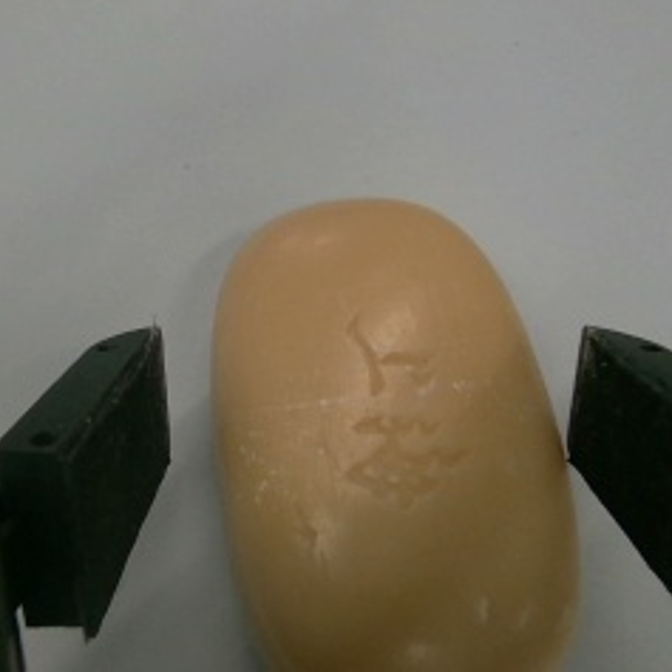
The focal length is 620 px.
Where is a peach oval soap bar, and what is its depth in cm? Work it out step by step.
Position in the image: (392, 466)
Opposite edges: (219, 459), (554, 423)
Apparent span = √((554 − 219)² + (459 − 423)²) = 337 px
Real span ≈ 5.2 cm
Distance = focal length × real span / apparent span = 620 × 5.2 / 337 = 9.6 cm
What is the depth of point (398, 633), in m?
0.087
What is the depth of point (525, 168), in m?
0.147
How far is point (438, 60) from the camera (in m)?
0.159
